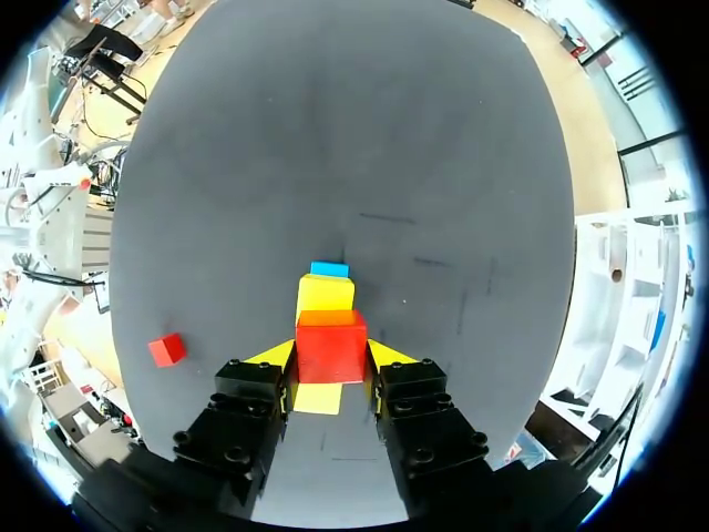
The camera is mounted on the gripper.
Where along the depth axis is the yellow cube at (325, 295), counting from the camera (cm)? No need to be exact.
13
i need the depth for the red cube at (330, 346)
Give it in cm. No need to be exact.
9
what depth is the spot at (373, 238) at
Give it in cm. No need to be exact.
22
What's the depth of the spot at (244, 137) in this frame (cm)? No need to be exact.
21
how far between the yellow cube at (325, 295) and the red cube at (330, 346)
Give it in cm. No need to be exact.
4
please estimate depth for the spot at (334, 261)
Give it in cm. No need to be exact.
22
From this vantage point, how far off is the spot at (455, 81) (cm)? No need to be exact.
21
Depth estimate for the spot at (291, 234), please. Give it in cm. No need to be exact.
22
